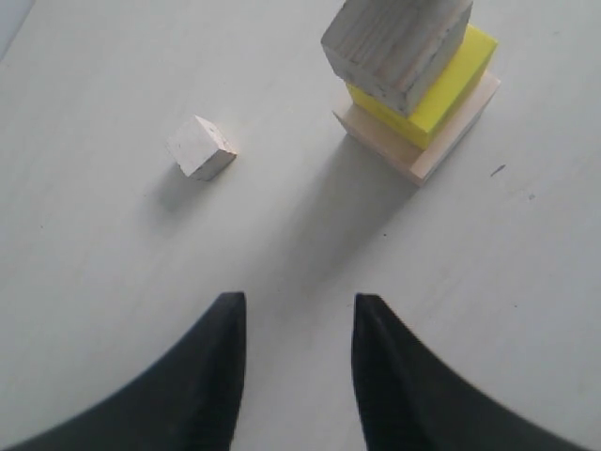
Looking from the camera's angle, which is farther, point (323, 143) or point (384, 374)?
point (323, 143)

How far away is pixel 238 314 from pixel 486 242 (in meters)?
0.311

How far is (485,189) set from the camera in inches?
14.74

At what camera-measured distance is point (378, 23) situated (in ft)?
0.690

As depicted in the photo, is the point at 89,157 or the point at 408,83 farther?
the point at 89,157

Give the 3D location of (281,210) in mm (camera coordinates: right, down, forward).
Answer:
(-16, 6, 417)

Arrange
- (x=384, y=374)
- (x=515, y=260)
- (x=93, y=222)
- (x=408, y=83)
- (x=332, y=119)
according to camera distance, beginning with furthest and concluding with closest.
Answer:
(x=93, y=222)
(x=332, y=119)
(x=515, y=260)
(x=408, y=83)
(x=384, y=374)

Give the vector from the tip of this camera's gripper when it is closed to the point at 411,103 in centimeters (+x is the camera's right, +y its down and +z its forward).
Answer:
(5.5, -8.3, 11.4)

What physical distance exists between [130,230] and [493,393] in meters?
0.352

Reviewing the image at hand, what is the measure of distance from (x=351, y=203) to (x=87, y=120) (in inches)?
11.07

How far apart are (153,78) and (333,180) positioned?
8.13 inches

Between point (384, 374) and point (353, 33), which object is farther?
point (353, 33)

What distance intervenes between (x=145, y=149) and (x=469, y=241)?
0.310 metres

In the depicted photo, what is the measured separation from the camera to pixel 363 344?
4.27 inches

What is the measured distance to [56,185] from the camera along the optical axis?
1.565 ft

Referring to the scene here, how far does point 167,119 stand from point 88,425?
1.357 ft

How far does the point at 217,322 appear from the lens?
9.7 cm

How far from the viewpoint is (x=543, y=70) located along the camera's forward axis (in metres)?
0.368

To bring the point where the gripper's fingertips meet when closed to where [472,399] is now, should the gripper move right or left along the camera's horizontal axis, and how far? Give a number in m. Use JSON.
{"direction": "right", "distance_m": 0.025}

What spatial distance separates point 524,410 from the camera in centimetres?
36.1

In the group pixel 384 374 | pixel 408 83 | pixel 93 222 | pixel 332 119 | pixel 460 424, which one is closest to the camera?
pixel 460 424

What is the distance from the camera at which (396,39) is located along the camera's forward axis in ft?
0.683

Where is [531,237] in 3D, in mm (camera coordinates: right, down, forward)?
(182, 26, 365)

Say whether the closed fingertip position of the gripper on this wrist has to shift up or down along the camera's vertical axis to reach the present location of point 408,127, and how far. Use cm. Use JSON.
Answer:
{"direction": "up", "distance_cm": 7.7}

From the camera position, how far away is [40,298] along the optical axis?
476 mm

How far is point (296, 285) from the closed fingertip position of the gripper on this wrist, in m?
0.294

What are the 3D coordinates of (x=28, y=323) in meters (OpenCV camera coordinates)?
(-0.277, 0.122, 0.479)
